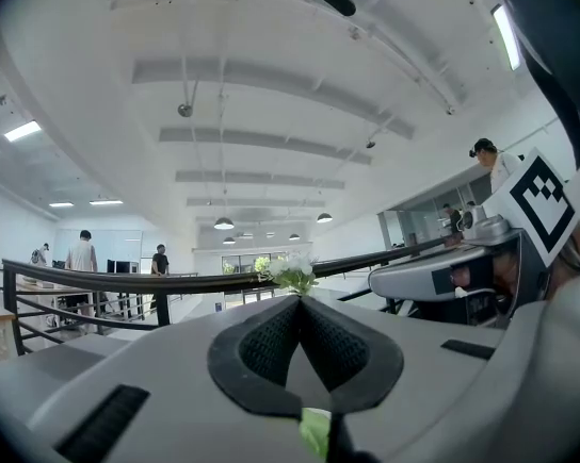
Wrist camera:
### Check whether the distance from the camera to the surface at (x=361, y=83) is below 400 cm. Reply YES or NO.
YES

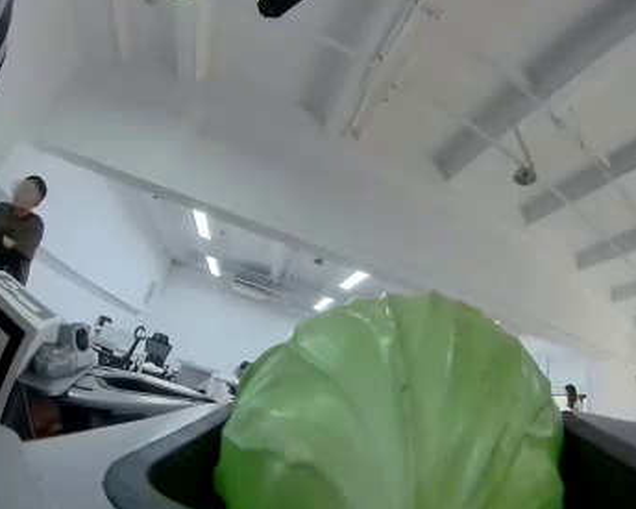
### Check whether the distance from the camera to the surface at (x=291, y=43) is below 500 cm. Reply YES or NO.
YES

